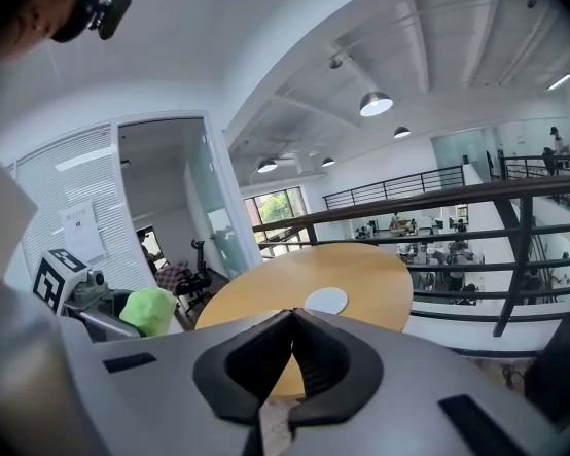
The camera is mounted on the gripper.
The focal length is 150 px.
Q: Which is further off, the spot at x=254, y=135 or the spot at x=353, y=164? Tell me briefly.
A: Looks like the spot at x=353, y=164.
Q: How much extra distance from the camera does the spot at x=298, y=96 have compared with the spot at x=185, y=289 in cm? Answer in a sentence.
A: It's 97 cm farther away.
Q: Compute the depth of the spot at x=211, y=290 in camera coordinates. (in cm) Tell me briefly.
A: 279 cm or so.
Q: Give the depth of the spot at x=413, y=249 relative to the camera. (in cm) Tell me briefly.
A: Looks like 420 cm.
Q: How far away from the viewer does the spot at x=203, y=213 sit in cm? Answer in a sentence.
A: Its depth is about 230 cm.
